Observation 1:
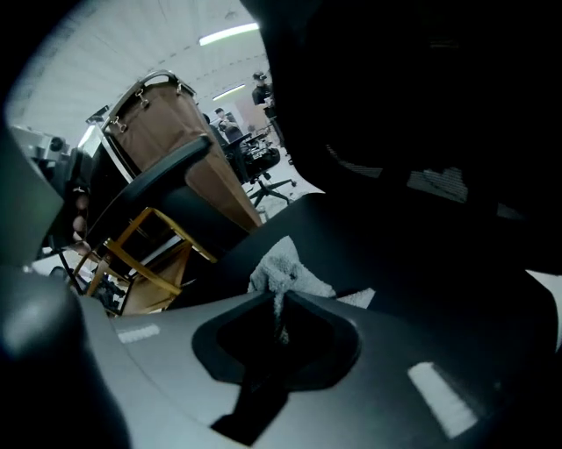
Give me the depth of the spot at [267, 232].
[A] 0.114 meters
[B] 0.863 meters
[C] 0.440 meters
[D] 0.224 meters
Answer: [D] 0.224 meters
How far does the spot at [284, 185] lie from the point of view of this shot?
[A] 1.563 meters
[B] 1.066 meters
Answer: [A] 1.563 meters
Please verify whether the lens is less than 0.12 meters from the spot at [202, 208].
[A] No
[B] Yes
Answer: [A] No
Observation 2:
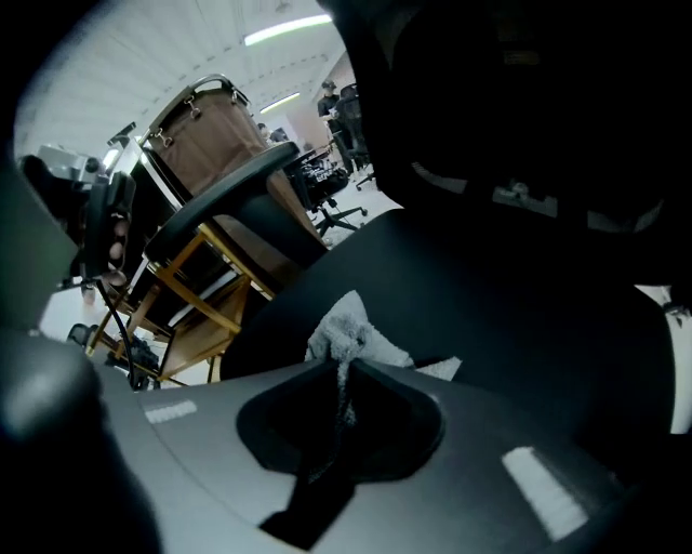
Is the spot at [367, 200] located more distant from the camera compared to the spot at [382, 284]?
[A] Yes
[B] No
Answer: [A] Yes
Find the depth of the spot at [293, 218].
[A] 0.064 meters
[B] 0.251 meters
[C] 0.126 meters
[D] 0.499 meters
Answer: [B] 0.251 meters
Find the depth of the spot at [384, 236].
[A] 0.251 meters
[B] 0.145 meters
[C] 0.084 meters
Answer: [A] 0.251 meters
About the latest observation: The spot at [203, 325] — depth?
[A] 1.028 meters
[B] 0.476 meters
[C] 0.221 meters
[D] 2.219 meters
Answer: [B] 0.476 meters
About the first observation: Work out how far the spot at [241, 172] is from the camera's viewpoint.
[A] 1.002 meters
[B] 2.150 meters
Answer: [A] 1.002 meters
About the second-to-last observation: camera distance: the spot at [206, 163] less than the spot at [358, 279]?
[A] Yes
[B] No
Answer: [B] No
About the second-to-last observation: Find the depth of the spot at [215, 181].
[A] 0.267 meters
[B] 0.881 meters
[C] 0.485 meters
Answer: [C] 0.485 meters
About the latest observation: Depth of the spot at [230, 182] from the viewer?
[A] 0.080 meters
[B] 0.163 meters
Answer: [B] 0.163 meters
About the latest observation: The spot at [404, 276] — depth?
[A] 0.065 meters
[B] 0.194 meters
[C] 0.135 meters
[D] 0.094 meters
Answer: [B] 0.194 meters
